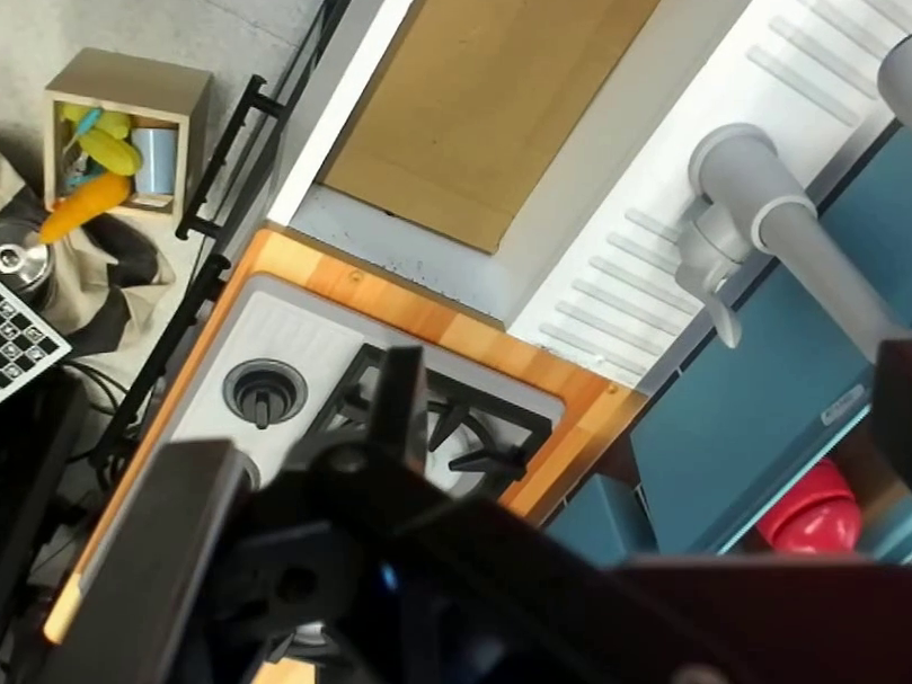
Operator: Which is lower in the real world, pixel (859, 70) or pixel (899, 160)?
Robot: Pixel (859, 70)
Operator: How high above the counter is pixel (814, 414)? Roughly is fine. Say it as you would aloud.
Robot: Six inches
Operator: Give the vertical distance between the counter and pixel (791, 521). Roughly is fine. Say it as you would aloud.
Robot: Six inches
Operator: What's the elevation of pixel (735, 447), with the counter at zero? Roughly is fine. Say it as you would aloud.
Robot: Five inches
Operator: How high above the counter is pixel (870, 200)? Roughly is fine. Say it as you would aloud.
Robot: Three inches
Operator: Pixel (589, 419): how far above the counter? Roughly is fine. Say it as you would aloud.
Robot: Zero inches
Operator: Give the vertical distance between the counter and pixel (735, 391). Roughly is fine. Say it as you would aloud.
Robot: Four inches
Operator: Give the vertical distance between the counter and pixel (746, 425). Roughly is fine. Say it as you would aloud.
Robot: Five inches
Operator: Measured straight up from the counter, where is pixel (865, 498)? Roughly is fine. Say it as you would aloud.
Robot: Six inches
